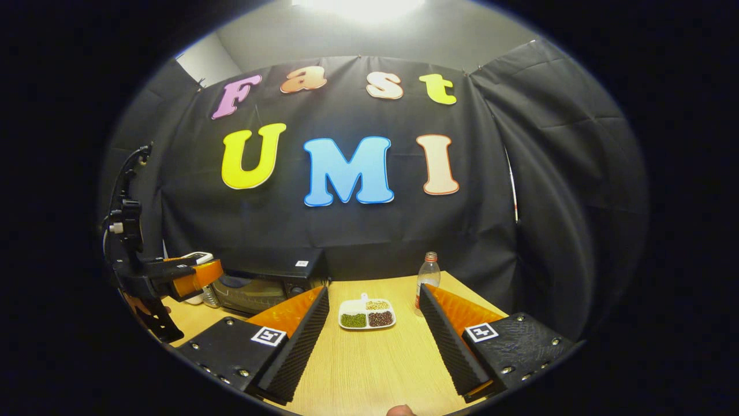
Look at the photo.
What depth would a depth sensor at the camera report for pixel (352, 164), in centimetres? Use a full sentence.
The range from the camera to pixel (352, 164) is 64.4 cm.
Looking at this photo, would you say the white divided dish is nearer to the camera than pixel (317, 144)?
Yes
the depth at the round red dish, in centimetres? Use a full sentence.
There isn't a round red dish in this view.
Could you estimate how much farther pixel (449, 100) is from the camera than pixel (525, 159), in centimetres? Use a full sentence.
Behind pixel (525, 159), at a greater camera distance, sits pixel (449, 100), by 11.4 cm.
